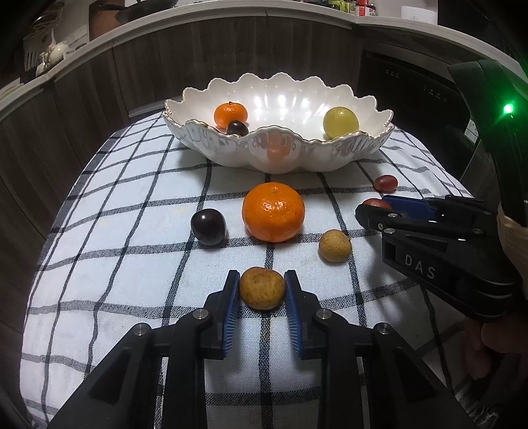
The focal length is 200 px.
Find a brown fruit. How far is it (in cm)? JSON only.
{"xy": [262, 289], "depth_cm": 10.2}
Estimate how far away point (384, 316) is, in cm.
10.6
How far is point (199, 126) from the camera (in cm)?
13.3
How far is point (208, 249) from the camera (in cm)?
14.5
